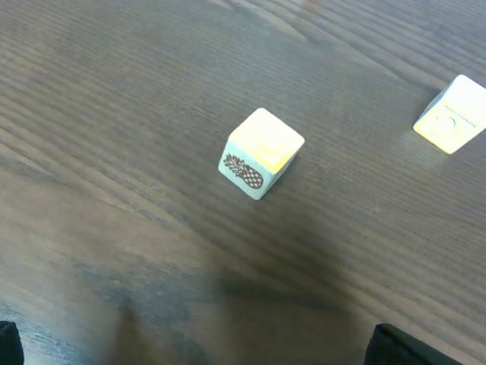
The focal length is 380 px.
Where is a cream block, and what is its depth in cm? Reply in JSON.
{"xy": [457, 112], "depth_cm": 21.9}
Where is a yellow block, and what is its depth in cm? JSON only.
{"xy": [260, 154], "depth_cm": 18.2}
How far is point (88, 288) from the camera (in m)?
0.174
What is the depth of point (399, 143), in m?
0.238
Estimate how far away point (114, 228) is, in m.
0.188
